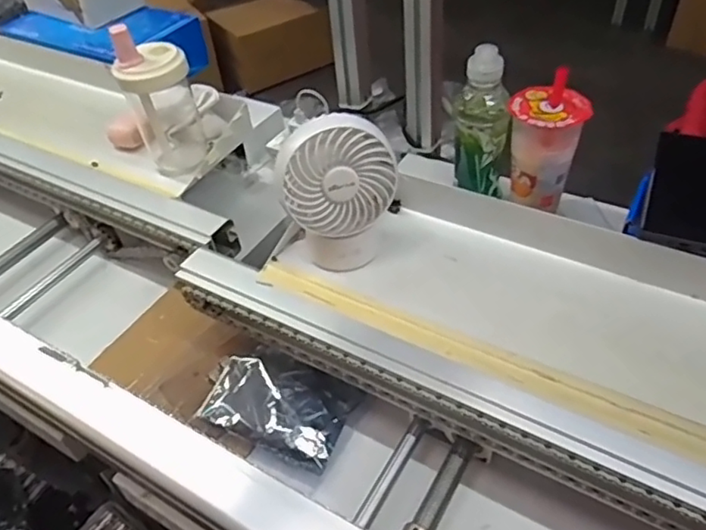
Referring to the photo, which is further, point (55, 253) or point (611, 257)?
point (55, 253)

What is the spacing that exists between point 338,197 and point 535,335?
224 millimetres

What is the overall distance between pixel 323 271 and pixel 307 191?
10.1 cm

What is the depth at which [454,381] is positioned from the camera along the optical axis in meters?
0.513

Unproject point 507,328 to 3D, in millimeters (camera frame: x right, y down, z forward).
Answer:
(147, 61, 572)

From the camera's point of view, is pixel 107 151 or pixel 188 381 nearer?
pixel 188 381

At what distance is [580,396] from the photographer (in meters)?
0.486

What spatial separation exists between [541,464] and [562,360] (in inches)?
4.05

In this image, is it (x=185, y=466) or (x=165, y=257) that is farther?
(x=165, y=257)

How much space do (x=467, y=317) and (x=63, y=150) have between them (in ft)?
1.947

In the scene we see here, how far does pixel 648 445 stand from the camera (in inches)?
17.96

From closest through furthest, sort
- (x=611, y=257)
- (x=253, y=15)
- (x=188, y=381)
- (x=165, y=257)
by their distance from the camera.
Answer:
1. (x=611, y=257)
2. (x=188, y=381)
3. (x=165, y=257)
4. (x=253, y=15)

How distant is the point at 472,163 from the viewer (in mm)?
756

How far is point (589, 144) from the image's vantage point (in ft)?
6.063

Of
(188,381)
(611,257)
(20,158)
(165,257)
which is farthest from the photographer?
(20,158)

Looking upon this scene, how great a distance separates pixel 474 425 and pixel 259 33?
179.1cm

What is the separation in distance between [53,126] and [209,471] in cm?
60.8

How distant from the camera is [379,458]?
583mm

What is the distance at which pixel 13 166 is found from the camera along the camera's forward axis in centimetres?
81.4

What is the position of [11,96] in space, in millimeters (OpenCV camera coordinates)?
(-517, -255, 911)

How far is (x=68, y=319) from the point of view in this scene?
73.9 cm

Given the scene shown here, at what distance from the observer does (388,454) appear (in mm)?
585

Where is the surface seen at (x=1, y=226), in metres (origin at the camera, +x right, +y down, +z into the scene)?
(-0.517, -0.057, 0.884)
